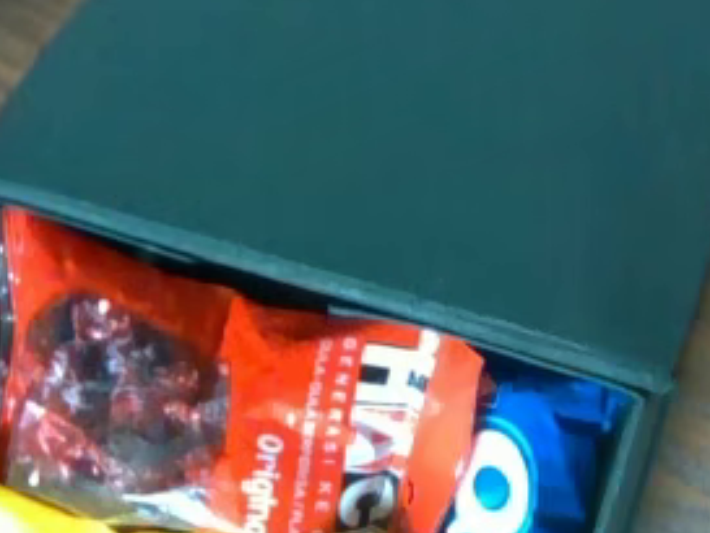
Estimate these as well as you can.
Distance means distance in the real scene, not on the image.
Q1. What distance is there between the spot at pixel (63, 58) and the spot at pixel (154, 9)?
A1. It comes to 0.03 m.

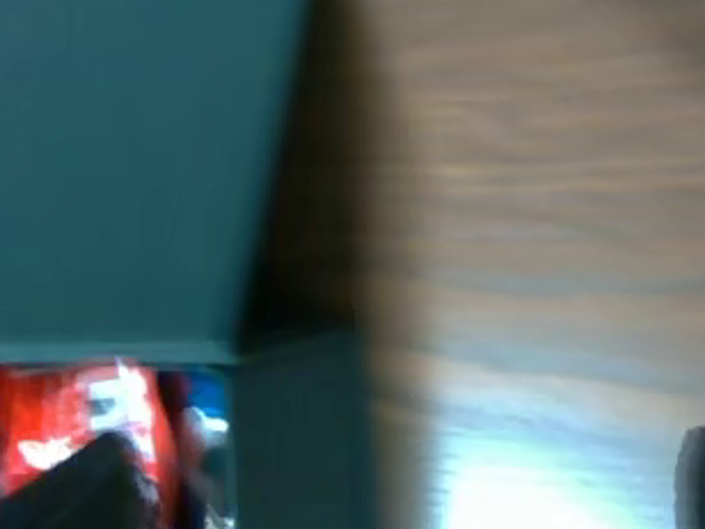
Q2. What distance is there between the spot at pixel (138, 76) and the spot at pixel (426, 452)?
A2. It comes to 0.16 m.

